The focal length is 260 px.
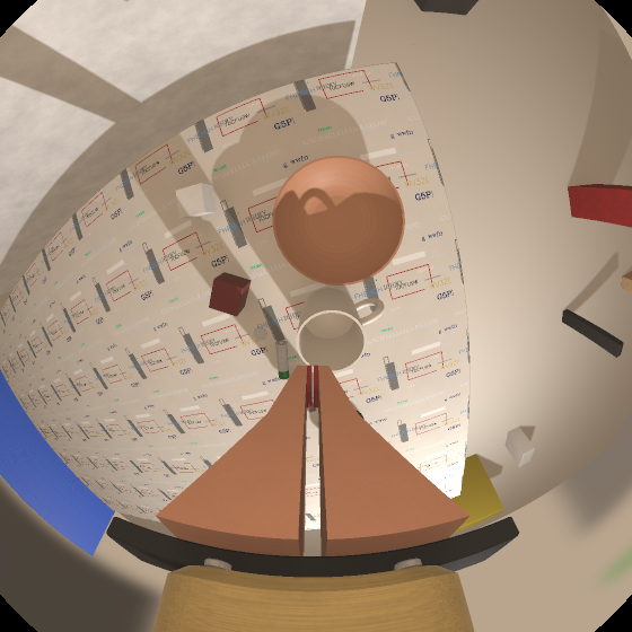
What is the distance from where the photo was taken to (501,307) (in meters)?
1.285

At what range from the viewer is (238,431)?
0.502 m

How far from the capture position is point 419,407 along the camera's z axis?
47.1 centimetres

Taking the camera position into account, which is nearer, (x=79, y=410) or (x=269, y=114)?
(x=269, y=114)

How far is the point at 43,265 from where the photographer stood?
0.368m

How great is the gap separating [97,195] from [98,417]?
58.8 centimetres

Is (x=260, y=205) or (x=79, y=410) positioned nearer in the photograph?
(x=260, y=205)

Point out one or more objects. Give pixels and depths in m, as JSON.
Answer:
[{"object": "bowl", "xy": [339, 220], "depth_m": 0.347}, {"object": "mug", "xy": [333, 330], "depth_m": 0.407}, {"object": "coin", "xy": [260, 333], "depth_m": 0.414}, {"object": "battery", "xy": [282, 359], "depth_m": 0.412}, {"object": "block", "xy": [229, 293], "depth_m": 0.346}]

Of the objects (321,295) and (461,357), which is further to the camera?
(461,357)

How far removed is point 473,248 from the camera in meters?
1.172

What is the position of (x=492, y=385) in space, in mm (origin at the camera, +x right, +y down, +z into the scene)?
(1226, 482, 1490)

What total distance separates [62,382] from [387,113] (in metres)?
0.991

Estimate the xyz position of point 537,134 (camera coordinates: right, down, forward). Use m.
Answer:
(1.316, -1.075, 0.882)

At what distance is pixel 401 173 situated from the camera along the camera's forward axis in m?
0.322

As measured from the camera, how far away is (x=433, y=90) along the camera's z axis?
0.873 meters

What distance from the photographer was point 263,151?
12.39 inches

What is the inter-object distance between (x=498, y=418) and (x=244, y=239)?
7.187 ft

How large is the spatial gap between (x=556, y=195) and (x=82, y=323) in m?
2.227
